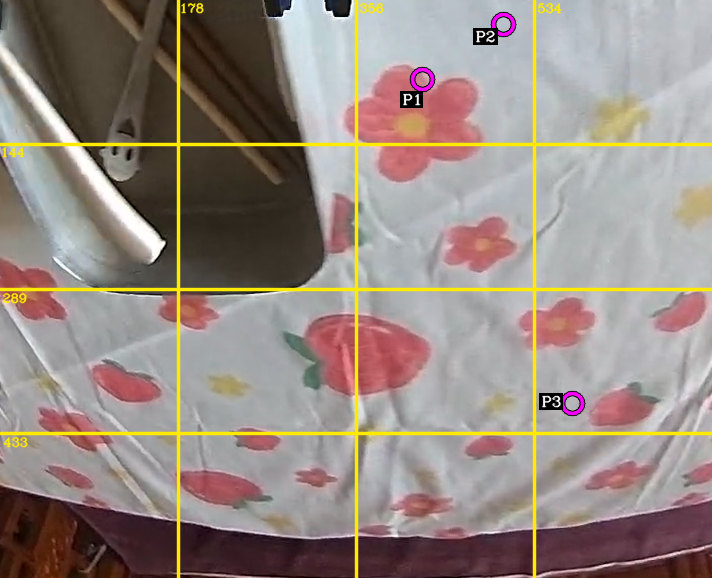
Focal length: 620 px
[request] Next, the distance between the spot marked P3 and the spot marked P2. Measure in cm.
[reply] 27.3
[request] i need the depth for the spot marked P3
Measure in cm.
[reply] 40.0
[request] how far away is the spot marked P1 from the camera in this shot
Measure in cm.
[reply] 23.5
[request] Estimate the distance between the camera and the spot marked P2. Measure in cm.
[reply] 21.5
